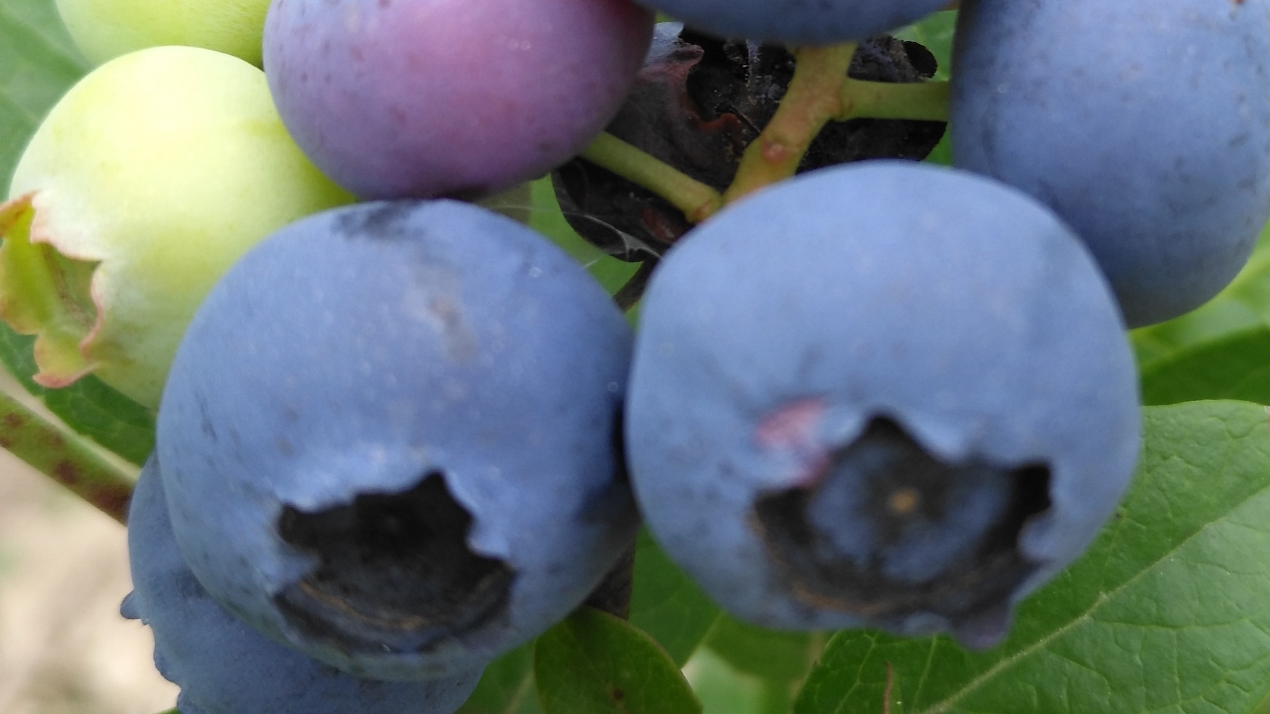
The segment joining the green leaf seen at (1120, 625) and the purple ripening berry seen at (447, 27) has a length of 36 mm.
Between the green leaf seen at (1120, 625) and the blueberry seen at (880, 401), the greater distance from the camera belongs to the green leaf.
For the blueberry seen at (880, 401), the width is 15 mm.
